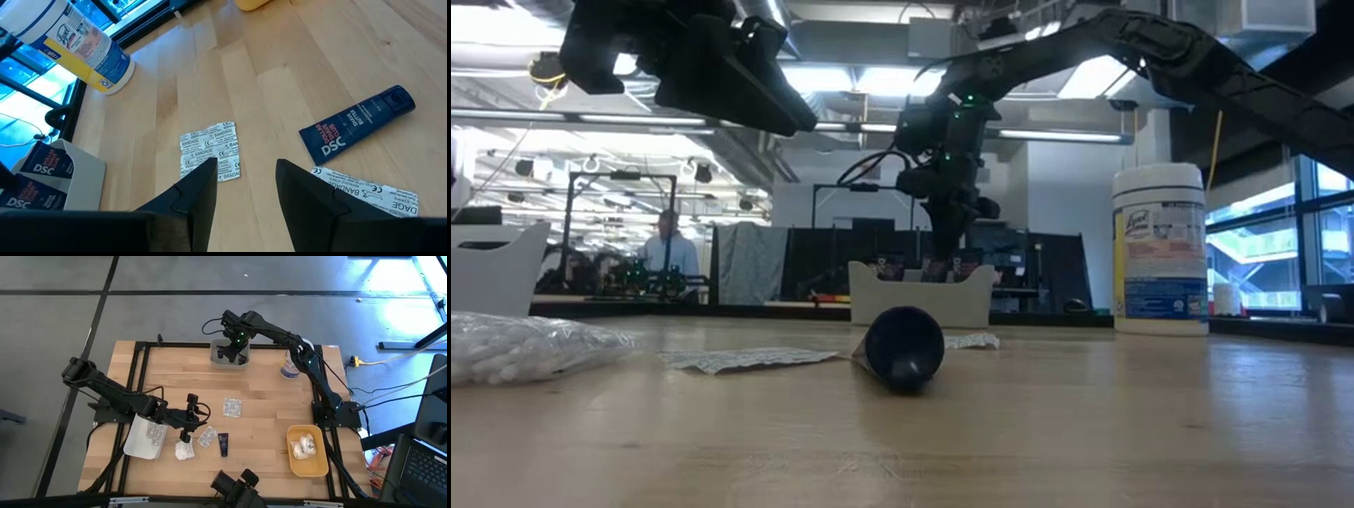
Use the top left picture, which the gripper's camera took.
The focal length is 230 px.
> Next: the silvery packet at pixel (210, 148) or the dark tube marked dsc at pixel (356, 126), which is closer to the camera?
Out of the silvery packet at pixel (210, 148) and the dark tube marked dsc at pixel (356, 126), closest to the camera is the dark tube marked dsc.
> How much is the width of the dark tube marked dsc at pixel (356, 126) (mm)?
The width of the dark tube marked dsc at pixel (356, 126) is 33 mm.
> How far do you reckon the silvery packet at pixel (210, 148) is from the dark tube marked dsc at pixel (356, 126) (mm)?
The silvery packet at pixel (210, 148) and the dark tube marked dsc at pixel (356, 126) sit about 177 mm from each other.
